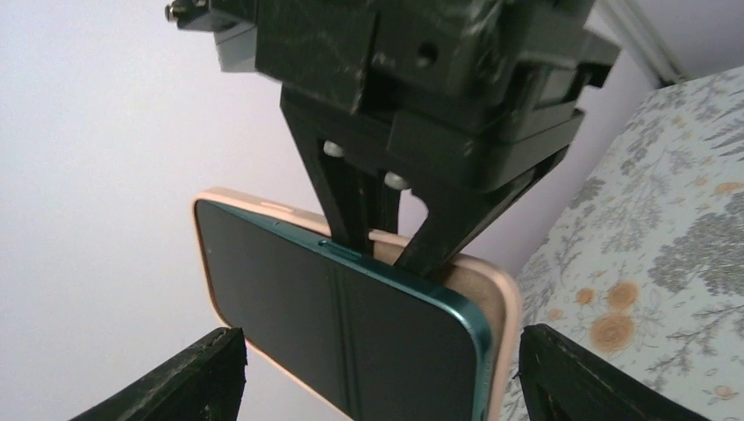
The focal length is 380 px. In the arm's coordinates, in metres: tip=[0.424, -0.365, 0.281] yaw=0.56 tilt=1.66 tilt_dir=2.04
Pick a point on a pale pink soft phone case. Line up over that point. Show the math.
Pale pink soft phone case: at (471, 276)
Going straight down, the gripper lands at: (440, 396)
Offset right in the image: about 0.027 m
Offset up in the image: about 0.011 m
Image right, in the arm's axes = (cos(yaw), sin(yaw)) = (cos(0.56), sin(0.56)) = (0.847, 0.531)
Image up, in the arm's axes = (-sin(yaw), cos(yaw)) = (-0.531, 0.847)
Move = offset right * image right + offset up * image up = 0.027 * (0.847, 0.531) + 0.011 * (-0.531, 0.847) = (0.017, 0.024) m
Goal = tip + move = (0.424, -0.365) + (0.017, 0.024) = (0.441, -0.341) m
Distance to move = sqrt(0.017^2 + 0.024^2) = 0.029 m
Lined up already (within 0.02 m)? 0.029 >= 0.02, so no
